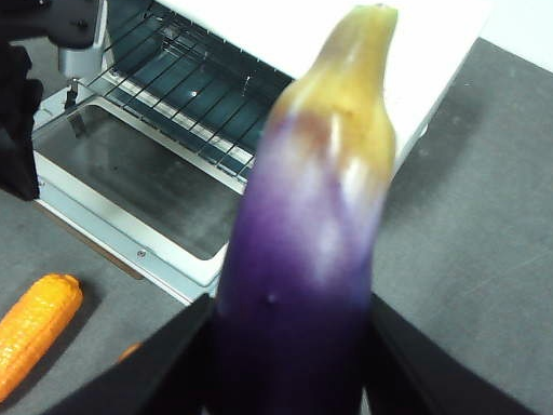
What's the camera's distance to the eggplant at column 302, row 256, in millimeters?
Close to 86 millimeters.
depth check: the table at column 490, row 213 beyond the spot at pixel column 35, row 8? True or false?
True.
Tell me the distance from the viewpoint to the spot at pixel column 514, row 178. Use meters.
Its depth is about 0.616 meters.
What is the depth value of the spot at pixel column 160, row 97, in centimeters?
Close to 58.3 centimeters.
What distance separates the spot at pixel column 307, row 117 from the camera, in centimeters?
It's roughly 8.9 centimeters from the lens.
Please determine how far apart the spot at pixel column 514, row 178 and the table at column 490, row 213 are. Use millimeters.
Straight line: 70 millimeters.
